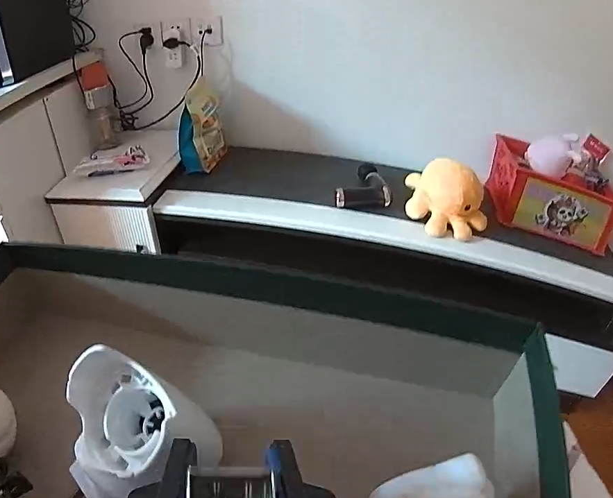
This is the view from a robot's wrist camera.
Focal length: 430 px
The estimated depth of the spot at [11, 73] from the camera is 78 centimeters.
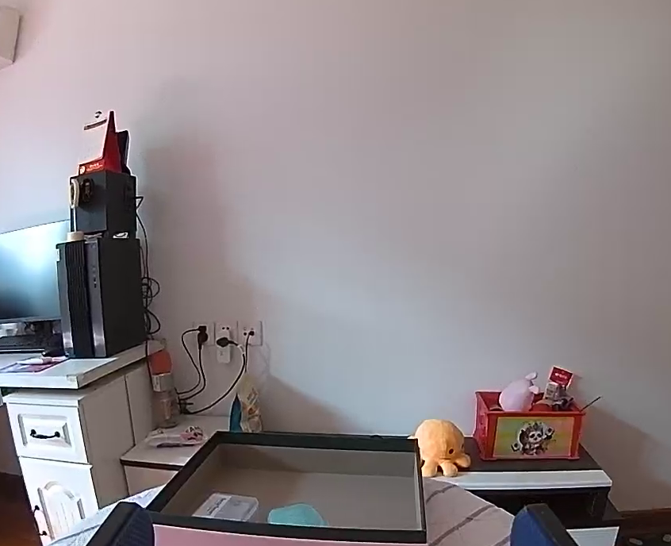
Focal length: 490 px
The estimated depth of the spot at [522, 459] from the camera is 132 centimeters.
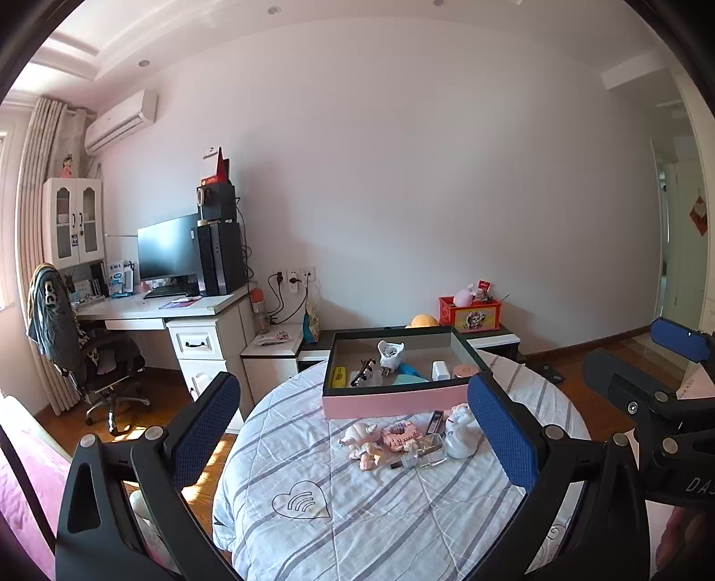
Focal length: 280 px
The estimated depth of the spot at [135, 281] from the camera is 159 centimeters.
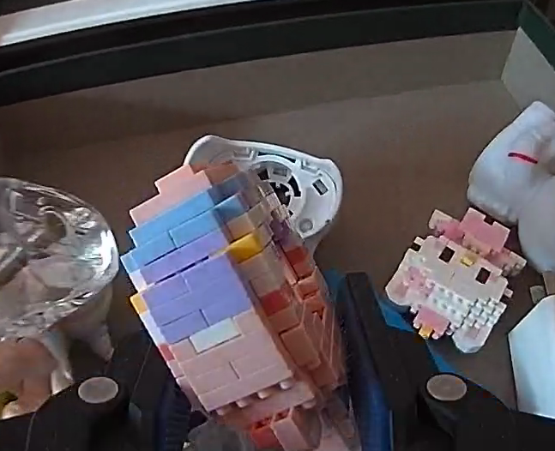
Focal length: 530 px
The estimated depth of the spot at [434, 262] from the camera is 18 centimeters.
